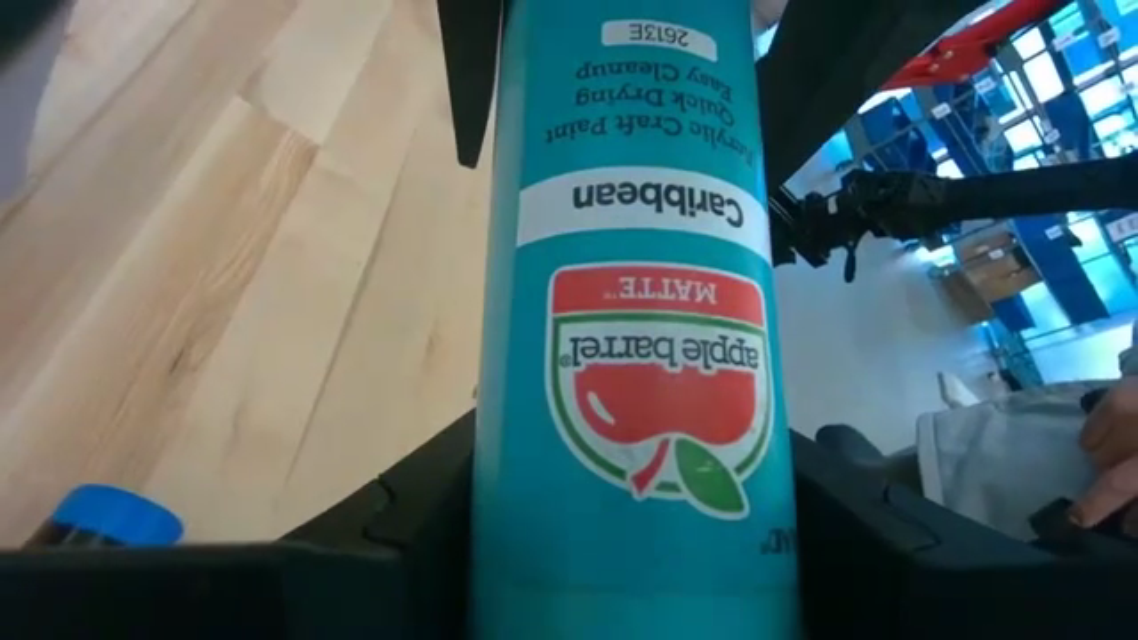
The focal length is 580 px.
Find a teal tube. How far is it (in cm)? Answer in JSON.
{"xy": [633, 486], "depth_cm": 6.7}
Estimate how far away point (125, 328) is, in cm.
21.3
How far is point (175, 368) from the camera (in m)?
0.219
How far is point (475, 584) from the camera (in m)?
0.073
